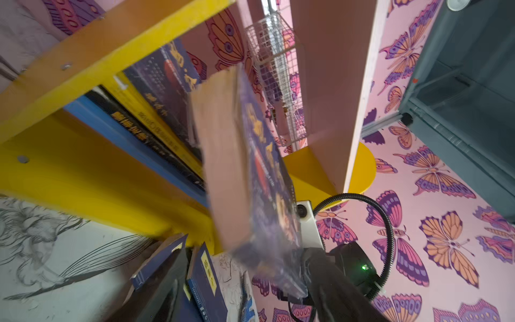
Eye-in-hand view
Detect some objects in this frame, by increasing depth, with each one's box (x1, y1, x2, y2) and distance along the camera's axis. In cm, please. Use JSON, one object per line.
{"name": "black book", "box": [85, 86, 205, 191], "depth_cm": 15.5}
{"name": "yellow book", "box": [102, 72, 204, 179], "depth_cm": 15.7}
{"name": "blue book", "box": [130, 233, 187, 290], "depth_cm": 34.1}
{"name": "blue book", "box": [186, 243, 227, 322], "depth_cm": 37.3}
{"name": "yellow shelf", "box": [283, 143, 376, 207], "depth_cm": 54.8}

